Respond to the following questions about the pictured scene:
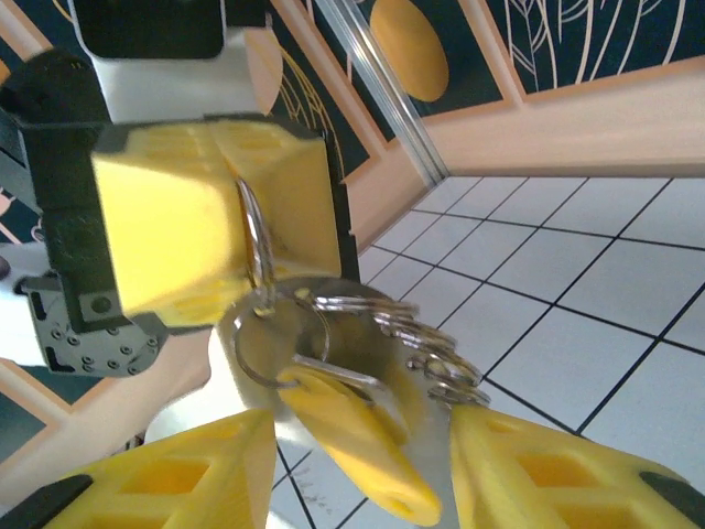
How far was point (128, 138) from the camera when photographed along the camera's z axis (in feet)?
0.340

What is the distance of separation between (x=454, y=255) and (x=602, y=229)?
184mm

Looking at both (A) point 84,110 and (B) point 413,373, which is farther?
(A) point 84,110

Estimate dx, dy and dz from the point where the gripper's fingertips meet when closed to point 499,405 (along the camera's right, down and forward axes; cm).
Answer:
(12.3, 8.1, 27.4)

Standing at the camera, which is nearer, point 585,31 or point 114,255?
point 114,255

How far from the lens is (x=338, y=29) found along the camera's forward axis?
28.99 inches

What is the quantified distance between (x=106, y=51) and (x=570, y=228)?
0.484m

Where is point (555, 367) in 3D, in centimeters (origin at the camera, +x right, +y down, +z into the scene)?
(17.1, 8.3, 36.3)

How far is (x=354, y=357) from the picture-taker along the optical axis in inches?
3.27

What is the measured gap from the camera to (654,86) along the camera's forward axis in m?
0.436

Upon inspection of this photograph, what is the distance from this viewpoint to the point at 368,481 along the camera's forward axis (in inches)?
3.42

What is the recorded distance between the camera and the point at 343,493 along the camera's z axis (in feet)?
1.272

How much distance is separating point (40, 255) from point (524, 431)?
0.915ft

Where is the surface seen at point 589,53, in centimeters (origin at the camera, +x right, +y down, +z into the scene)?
(25.7, -23.3, 46.5)

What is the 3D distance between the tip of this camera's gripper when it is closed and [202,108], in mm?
118

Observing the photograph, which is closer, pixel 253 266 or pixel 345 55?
pixel 253 266

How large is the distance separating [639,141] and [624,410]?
33.4 cm

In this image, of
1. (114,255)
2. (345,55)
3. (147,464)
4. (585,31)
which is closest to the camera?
(147,464)

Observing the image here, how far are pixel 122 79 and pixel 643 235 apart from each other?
1.491 ft

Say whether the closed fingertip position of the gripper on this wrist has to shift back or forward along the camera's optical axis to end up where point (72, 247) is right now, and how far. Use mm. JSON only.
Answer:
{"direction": "forward", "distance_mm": 42}

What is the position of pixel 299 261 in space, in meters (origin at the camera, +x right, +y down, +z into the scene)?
(-0.011, -0.001, 0.087)

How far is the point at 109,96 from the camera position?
0.142 m

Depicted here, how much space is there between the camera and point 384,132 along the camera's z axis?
0.815m

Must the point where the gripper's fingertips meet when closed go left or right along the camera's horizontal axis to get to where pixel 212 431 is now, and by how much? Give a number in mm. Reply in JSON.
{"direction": "left", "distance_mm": 27}

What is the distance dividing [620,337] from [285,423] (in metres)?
0.348

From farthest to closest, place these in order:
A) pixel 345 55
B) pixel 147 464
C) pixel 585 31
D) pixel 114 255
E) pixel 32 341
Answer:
pixel 345 55
pixel 585 31
pixel 32 341
pixel 114 255
pixel 147 464

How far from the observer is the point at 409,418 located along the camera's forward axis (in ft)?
0.281
